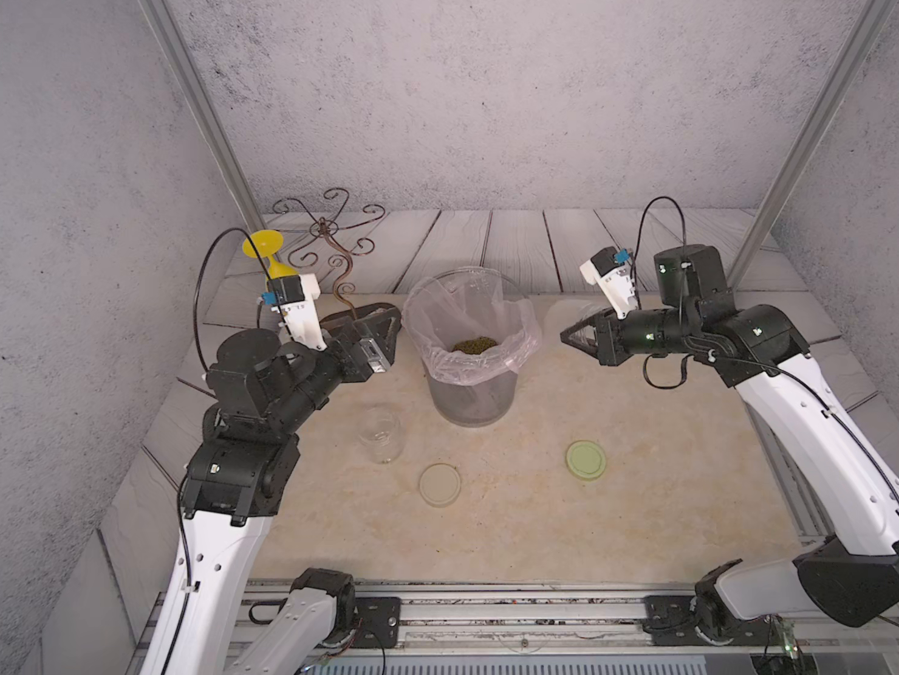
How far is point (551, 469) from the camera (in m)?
0.922
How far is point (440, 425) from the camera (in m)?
0.987
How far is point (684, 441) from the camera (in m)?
0.951
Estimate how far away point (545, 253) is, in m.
1.176
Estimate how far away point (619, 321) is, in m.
0.588
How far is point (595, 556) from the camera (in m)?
0.816
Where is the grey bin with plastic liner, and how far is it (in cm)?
(445, 308), 93.2 cm
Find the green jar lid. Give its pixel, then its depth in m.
(584, 458), 0.926 m
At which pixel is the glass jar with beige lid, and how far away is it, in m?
(382, 441), 0.867 m
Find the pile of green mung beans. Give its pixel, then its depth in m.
(481, 343), 1.028 m
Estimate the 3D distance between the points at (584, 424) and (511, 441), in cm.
16.2
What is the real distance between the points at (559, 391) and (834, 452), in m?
0.643
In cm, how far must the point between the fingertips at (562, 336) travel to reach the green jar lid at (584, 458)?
37.0
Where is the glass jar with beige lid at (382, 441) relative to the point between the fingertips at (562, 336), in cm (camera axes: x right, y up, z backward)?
-30.5, -20.1, -19.8
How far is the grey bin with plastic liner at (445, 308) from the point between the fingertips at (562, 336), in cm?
33.0
